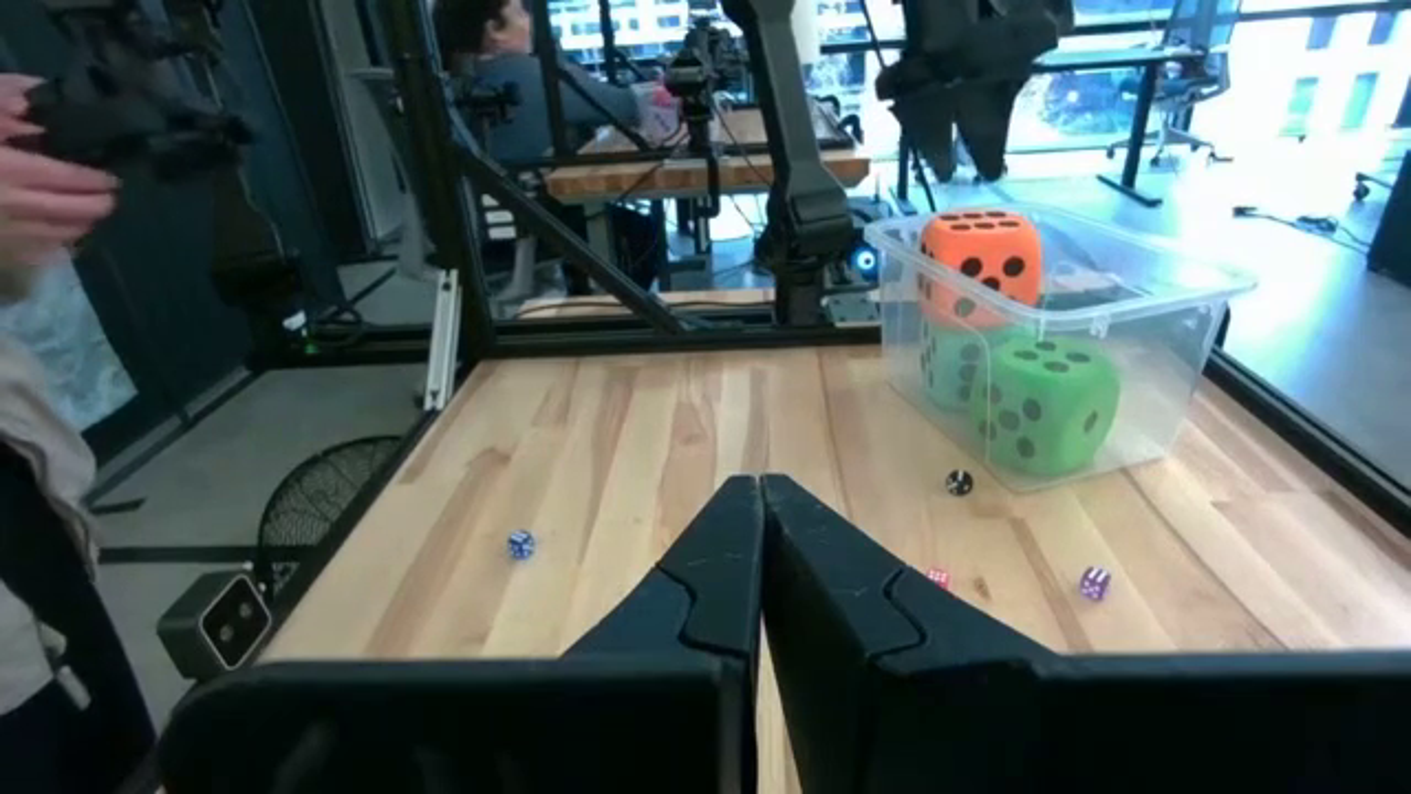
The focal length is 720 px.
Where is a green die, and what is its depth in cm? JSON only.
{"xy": [1046, 415], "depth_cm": 50.0}
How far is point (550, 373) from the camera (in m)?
0.76
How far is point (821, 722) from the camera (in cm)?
7.6
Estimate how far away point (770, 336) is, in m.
0.78
